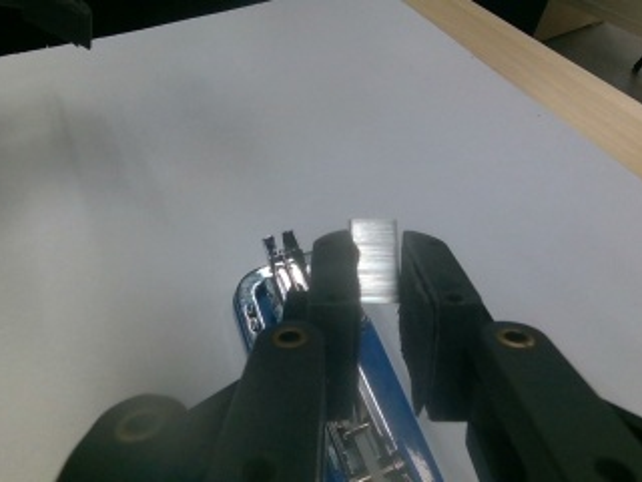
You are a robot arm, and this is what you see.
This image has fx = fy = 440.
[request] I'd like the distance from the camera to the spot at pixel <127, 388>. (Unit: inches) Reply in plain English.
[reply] Relative to the camera, the spot at pixel <127, 388> sits at a depth of 7.8 inches.
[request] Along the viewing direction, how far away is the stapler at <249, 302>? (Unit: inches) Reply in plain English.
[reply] The stapler at <249, 302> sits 8.0 inches from the camera.
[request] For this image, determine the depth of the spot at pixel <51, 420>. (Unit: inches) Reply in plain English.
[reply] From the viewpoint of this photo, the spot at pixel <51, 420> is 7.5 inches away.
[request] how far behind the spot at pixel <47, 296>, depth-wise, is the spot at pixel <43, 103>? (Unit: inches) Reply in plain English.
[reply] The spot at pixel <43, 103> is farther from the camera than the spot at pixel <47, 296> by 4.9 inches.
